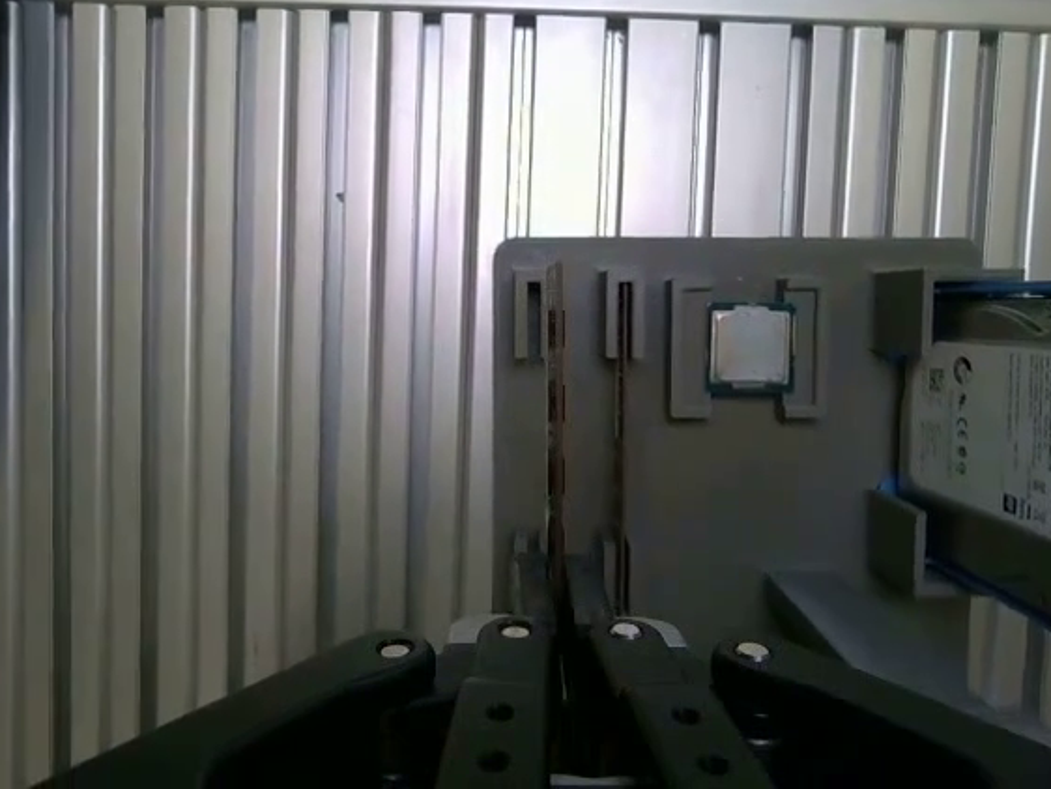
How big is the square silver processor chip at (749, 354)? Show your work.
True size ≈ 3.4 cm
Edge pixels: (749, 305), (749, 389)
Size in pixels = 389 − 305 = 84 px
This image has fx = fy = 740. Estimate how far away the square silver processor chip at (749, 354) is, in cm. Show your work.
Depth = focal length × true size / size in pixels = 740 × 3.4 / 84 = 30.0 cm
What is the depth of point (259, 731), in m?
0.086
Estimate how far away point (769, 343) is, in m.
0.299
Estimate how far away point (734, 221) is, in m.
0.314
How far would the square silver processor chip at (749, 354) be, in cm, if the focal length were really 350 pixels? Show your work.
Depth = focal length × true size / size in pixels = 350 × 3.4 / 84 = 14.2 cm
